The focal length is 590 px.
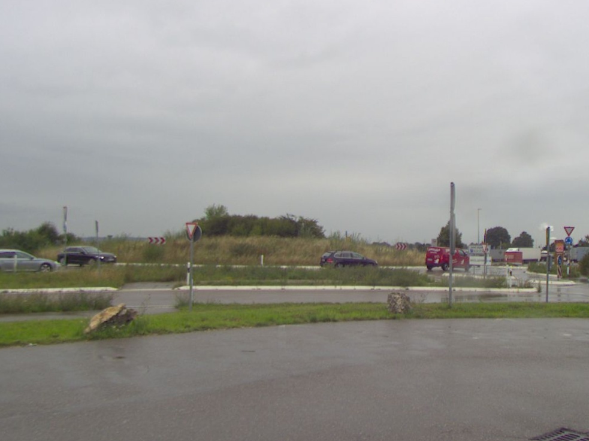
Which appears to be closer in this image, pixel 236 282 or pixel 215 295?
pixel 215 295

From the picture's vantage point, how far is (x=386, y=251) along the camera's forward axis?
174 feet

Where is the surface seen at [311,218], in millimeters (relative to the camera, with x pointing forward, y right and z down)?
(66669, 2074, -171)

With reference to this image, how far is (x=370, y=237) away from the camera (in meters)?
61.0

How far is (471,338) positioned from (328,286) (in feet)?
70.2

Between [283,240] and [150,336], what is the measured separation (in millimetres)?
49217

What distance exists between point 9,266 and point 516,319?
31854mm

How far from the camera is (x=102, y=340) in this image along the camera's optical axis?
29.6ft

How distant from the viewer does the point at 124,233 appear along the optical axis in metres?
59.2

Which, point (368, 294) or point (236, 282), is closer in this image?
point (368, 294)

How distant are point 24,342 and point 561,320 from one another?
9575 mm

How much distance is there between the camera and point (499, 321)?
36.0ft

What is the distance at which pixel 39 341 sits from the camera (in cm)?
886

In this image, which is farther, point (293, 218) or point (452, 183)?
point (293, 218)

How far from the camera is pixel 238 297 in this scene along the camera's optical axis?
2669 centimetres

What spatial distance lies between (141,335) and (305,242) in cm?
4916

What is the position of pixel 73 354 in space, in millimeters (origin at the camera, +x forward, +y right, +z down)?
(7838, -2802, 1655)

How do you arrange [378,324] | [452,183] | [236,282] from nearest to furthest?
[378,324] → [452,183] → [236,282]

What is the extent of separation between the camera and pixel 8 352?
7953mm

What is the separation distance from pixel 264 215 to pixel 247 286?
37.0 m

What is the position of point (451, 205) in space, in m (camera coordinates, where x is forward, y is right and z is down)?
(13.29, 3.58, -0.33)

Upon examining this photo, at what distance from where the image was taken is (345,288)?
30018 millimetres

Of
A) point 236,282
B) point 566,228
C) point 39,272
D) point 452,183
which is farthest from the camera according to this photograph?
point 566,228
